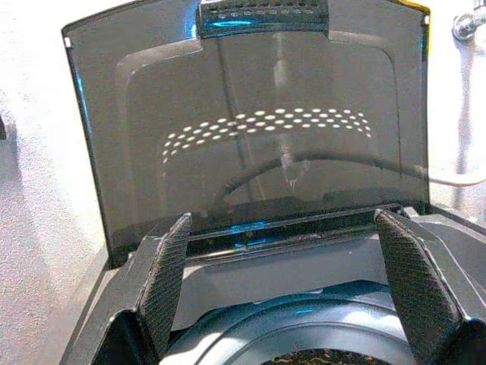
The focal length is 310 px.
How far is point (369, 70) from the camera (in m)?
0.392
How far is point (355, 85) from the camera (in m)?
0.393
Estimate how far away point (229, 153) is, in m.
0.390
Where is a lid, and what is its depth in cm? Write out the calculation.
Position in the image: (237, 113)
Endpoints: (86, 137), (425, 80)
Span in the image = sqrt((425 - 86)^2 + (137 - 80)^2) = 344 px
Physical span ≈ 43.4 cm
Distance from the camera = focal length * physical span / span in the image = 310 * 43.4 / 344 = 39.1 cm
